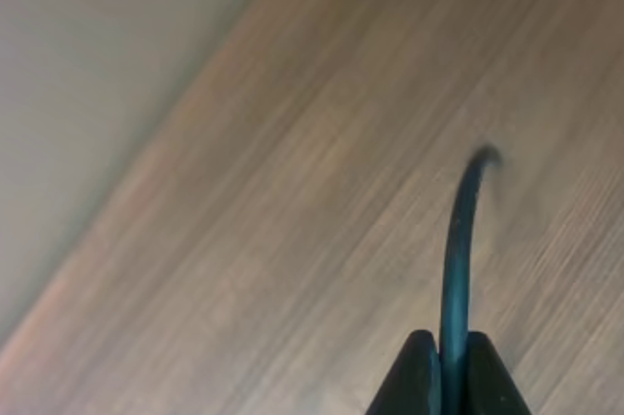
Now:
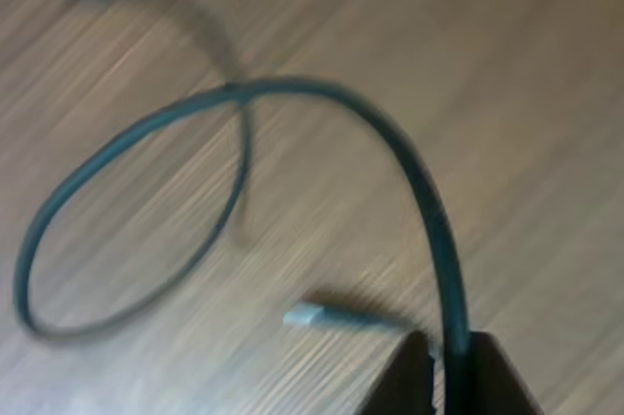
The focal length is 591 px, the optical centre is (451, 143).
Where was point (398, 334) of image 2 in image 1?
[557, 307]
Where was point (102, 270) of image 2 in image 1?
[336, 296]
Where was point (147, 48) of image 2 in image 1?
[347, 140]
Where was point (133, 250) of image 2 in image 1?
[355, 279]
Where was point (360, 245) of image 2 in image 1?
[517, 247]
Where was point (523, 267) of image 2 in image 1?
out of view
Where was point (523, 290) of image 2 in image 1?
out of view
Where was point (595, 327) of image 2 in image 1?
out of view
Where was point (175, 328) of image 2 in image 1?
[392, 330]
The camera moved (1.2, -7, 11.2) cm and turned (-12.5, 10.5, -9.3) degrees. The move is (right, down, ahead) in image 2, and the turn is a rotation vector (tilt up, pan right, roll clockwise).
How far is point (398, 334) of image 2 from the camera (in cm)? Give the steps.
In image 1: (557, 307)
Lens distortion: small
Corrected for the turn = (557, 307) rotated by (12.5, -10.5, 9.3) degrees = (430, 179)
Parallax in y = 179 - 334 = -155 px
Pixels from centre = 179 - 143 = 36 px
Depth = (focal length * move down - pixels from centre * move ahead) / parallax = (591 * (-7) - 36 * 11.2) / (-155) = (-4137 - 403.2) / (-155) = -4540.2 / (-155) = 29.3 cm
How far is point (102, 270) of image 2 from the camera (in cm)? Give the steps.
In image 1: (336, 296)
Lens distortion: small
Corrected for the turn = (336, 296) rotated by (12.5, -10.5, 9.3) degrees = (209, 139)
Parallax in y = 139 - 270 = -131 px
Pixels from centre = 139 - 143 = -4 px
Depth = (focal length * move down - pixels from centre * move ahead) / parallax = (591 * (-7) - (-4) * 11.2) / (-131) = (-4137 - (-44.8)) / (-131) = -4092.2 / (-131) = 31.2 cm
